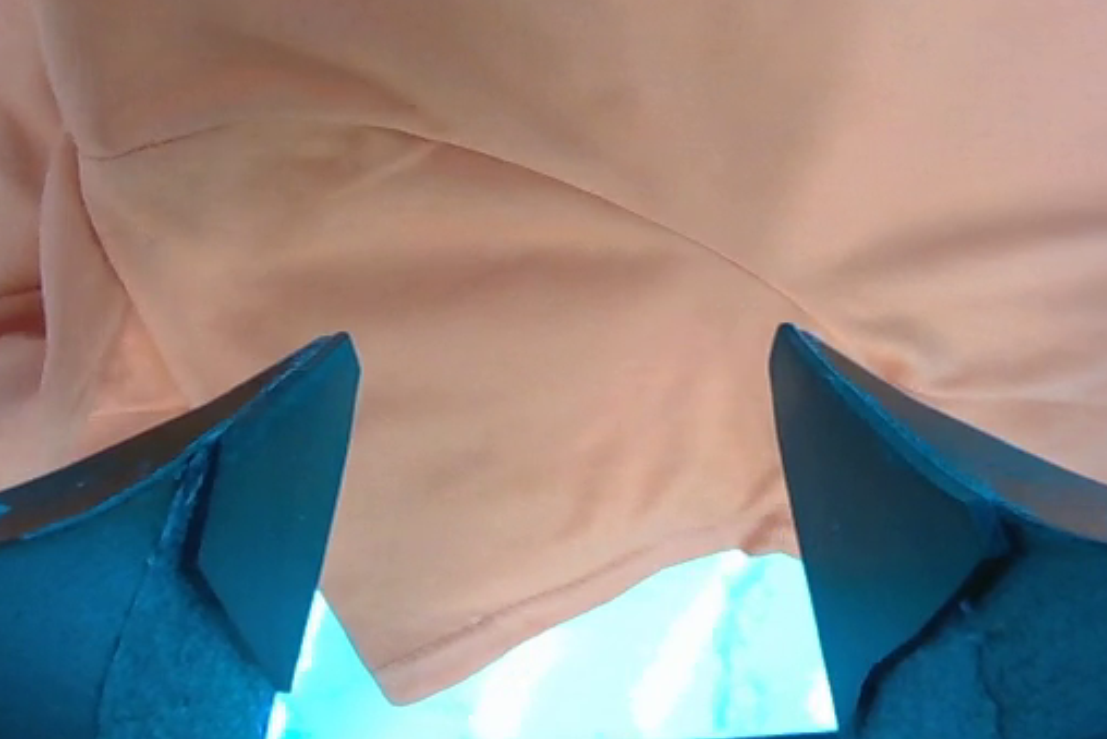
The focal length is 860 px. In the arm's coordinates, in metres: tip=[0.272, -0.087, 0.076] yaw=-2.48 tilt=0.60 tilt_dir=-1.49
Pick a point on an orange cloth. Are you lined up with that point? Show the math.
Orange cloth: at (543, 57)
Where the gripper would land if lowered vertically: (465, 231)
Error right in the picture ≈ 0.020 m
Error up in the picture ≈ 0.040 m
Picture right, in the arm's axes = (cos(yaw), sin(yaw)) = (cos(-2.48), sin(-2.48)) = (-0.789, -0.614)
Picture up, in the arm's axes = (-sin(yaw), cos(yaw)) = (0.614, -0.789)
Move = error right * picture right + error up * picture up = 0.020 * (-0.789, -0.614) + 0.040 * (0.614, -0.789) = (0.009, -0.044) m
Target = tip + move = (0.272, -0.087) + (0.009, -0.044) = (0.281, -0.131) m
Length of the move = sqrt(0.009^2 + (-0.044)^2) = 0.045 m
Lined up (within 0.02 m)? 0.045 >= 0.02, so no
